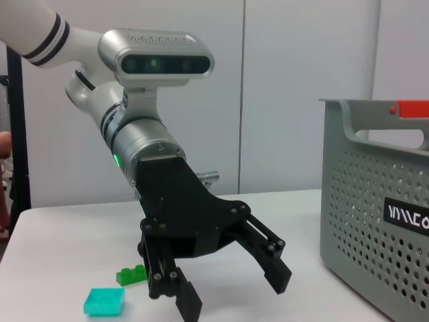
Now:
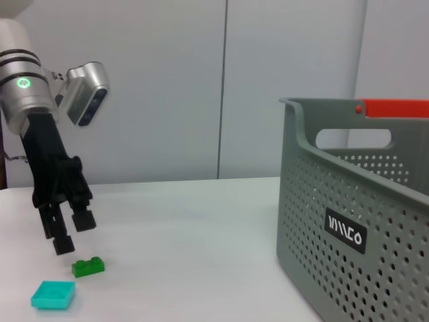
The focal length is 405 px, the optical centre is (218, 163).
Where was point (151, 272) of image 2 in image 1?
[197, 278]
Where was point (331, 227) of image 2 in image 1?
[392, 216]
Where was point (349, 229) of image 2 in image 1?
[415, 214]
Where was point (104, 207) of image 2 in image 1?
[134, 222]
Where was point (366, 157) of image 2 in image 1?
hidden
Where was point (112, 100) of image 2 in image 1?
hidden
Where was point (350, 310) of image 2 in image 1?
[420, 298]
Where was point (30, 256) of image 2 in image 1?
[70, 268]
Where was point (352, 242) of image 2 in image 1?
[419, 227]
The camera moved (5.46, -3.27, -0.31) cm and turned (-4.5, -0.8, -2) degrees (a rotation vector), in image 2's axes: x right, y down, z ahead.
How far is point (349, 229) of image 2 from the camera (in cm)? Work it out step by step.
In image 1: (415, 214)
Lens distortion: small
Corrected for the turn = (415, 214) rotated by (4.5, 0.8, 2) degrees = (419, 189)
Shift in x = 419 - 349 = 70 px
Pixels from centre = 419 - 218 = 201 px
Depth = (focal length * move right - pixels from centre * move ahead) / shift = (405 * 5.46 - 201 * (-0.31)) / 70 = (2211.3 - (-62.31)) / 70 = 2273.61 / 70 = 32.5 cm
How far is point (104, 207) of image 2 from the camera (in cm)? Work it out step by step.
In image 1: (134, 222)
Lens distortion: small
Corrected for the turn = (134, 222) rotated by (4.5, 0.8, 2) degrees = (139, 187)
Shift in x = 139 - 104 = 35 px
Pixels from centre = 139 - 218 = -79 px
Depth = (focal length * move right - pixels from centre * move ahead) / shift = (405 * 5.46 - (-79) * (-0.31)) / 35 = (2211.3 - 24.49) / 35 = 2186.81 / 35 = 62.5 cm
